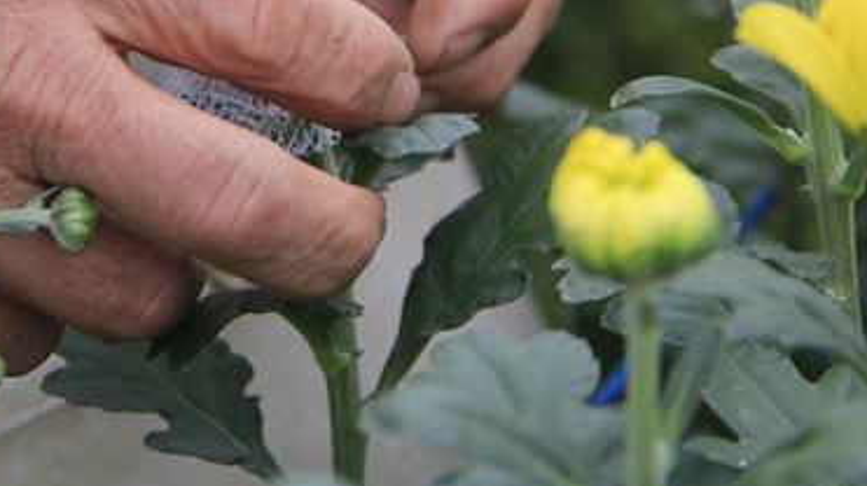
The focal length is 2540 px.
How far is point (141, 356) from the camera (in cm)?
63.8
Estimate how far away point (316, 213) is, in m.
0.586
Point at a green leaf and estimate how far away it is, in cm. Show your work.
Location: (482, 241)
Edges: (379, 393), (576, 108)
Apparent span = sqrt((576 - 379)^2 + (393 - 108)^2) = 346 px
Real span: about 8.5 cm
Distance from the camera = focal length * real span / apparent span = 2540 * 8.5 / 346 = 62.4 cm
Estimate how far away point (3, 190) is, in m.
0.586
